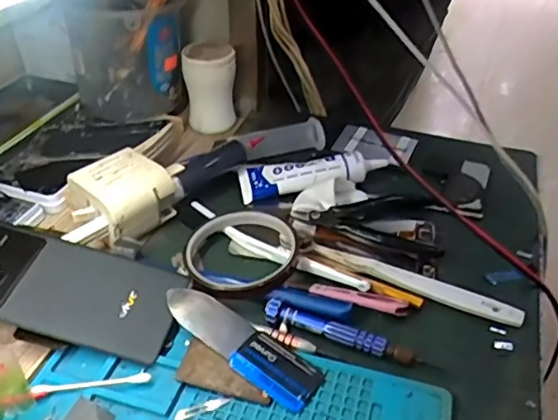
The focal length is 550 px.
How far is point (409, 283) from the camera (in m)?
0.407
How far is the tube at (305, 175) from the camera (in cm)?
50.9
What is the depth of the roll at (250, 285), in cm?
42.4
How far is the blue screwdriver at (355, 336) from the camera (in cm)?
36.8
